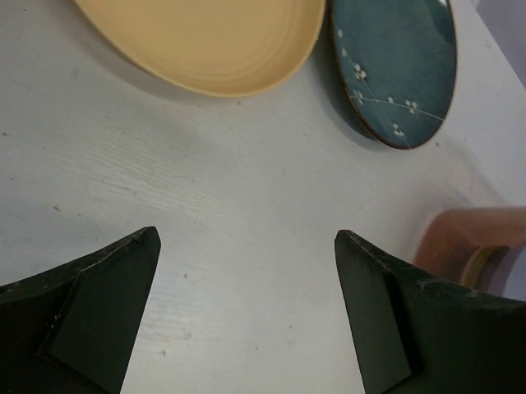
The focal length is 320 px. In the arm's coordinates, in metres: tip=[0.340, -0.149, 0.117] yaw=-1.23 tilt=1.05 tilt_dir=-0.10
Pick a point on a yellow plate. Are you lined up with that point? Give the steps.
Yellow plate: at (233, 48)
Spot straight below the gripper: (170, 225)
Offset right in the image ≈ 0.043 m
Offset up in the image ≈ 0.132 m
Image right, in the arm's axes = (cos(yaw), sin(yaw)) = (cos(-1.23), sin(-1.23)) = (0.334, -0.942)
Image up, in the arm's axes = (-sin(yaw), cos(yaw)) = (0.942, 0.334)
Move = offset right * image right + offset up * image up = 0.043 * (0.334, -0.942) + 0.132 * (0.942, 0.334) = (0.139, 0.004) m
New position = tip + move = (0.340, -0.149) + (0.139, 0.004) = (0.479, -0.145) m
Distance to move = sqrt(0.139^2 + 0.004^2) = 0.139 m
Lined up (within 0.02 m)? 0.139 >= 0.02, so no
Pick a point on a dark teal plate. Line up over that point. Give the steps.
Dark teal plate: at (395, 45)
Spot straight below the gripper: (170, 225)
Offset right in the image ≈ 0.240 m
Offset up in the image ≈ 0.188 m
Image right, in the arm's axes = (cos(yaw), sin(yaw)) = (cos(-1.23), sin(-1.23)) = (0.334, -0.942)
Image up, in the arm's axes = (-sin(yaw), cos(yaw)) = (0.942, 0.334)
Move = offset right * image right + offset up * image up = 0.240 * (0.334, -0.942) + 0.188 * (0.942, 0.334) = (0.257, -0.163) m
New position = tip + move = (0.340, -0.149) + (0.257, -0.163) = (0.597, -0.312) m
Distance to move = sqrt(0.257^2 + (-0.163)^2) = 0.304 m
Already lined up (within 0.02 m)? 0.304 >= 0.02, so no
